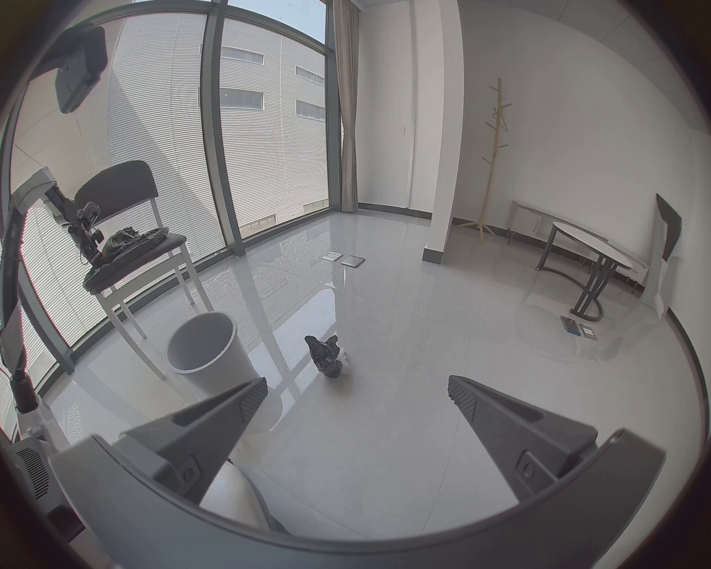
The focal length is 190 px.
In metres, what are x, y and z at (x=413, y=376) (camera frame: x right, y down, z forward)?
(0.196, 0.308, 0.591)

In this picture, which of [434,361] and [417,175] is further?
[417,175]

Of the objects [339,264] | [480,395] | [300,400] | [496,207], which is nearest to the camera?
[480,395]

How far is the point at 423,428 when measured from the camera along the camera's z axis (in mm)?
448

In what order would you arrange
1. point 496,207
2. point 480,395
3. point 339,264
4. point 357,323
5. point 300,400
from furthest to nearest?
point 496,207
point 339,264
point 357,323
point 300,400
point 480,395

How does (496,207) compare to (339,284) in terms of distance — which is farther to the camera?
(496,207)

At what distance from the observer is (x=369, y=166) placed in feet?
7.25

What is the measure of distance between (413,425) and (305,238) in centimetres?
154.3

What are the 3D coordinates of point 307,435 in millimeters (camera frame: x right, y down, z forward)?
(-131, 417, 439)

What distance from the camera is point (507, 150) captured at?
137.0cm

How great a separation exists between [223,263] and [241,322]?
0.75m

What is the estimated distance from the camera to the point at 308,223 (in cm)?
200.2

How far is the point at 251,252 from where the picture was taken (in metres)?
1.41

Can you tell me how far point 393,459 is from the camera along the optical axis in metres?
0.38

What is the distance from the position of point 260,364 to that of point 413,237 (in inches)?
60.53

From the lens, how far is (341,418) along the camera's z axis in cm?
48.3

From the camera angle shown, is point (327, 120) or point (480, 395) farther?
point (327, 120)

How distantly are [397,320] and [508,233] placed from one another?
6.211 ft

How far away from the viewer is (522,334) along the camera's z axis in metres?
0.70

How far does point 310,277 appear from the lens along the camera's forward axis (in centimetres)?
110.0

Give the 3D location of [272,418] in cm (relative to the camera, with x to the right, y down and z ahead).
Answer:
(-24.5, 39.6, 47.1)

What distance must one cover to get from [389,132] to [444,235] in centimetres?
167.2

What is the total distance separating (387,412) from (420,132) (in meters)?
2.53
